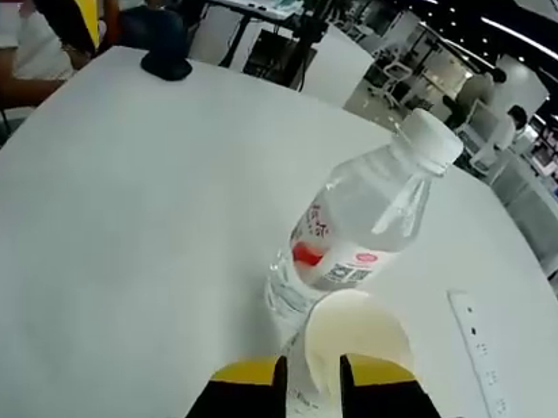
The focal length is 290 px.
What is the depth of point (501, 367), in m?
0.329
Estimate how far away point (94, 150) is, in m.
0.252
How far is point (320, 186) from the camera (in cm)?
39.6
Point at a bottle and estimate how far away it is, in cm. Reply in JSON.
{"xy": [362, 217], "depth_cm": 16.5}
